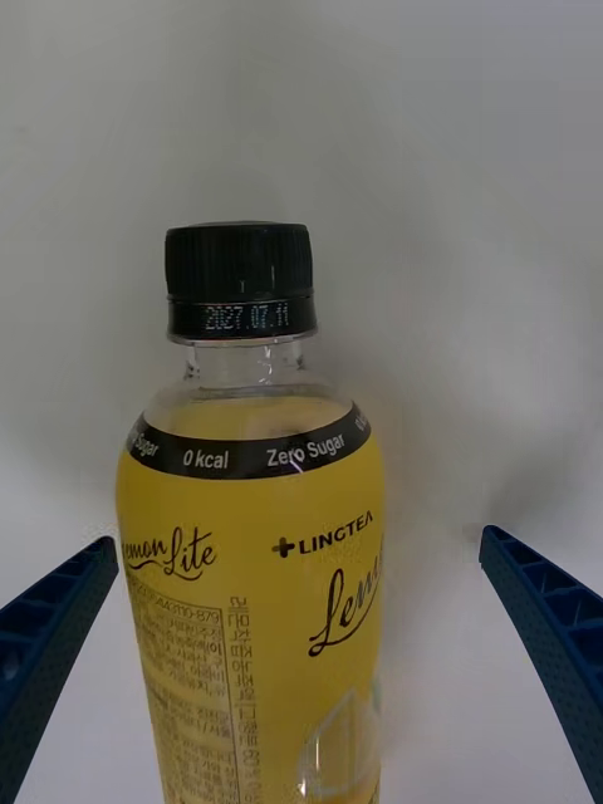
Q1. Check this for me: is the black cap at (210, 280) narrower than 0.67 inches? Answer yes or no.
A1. no

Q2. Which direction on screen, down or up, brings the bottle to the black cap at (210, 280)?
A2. up

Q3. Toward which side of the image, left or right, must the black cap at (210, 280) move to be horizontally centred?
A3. right

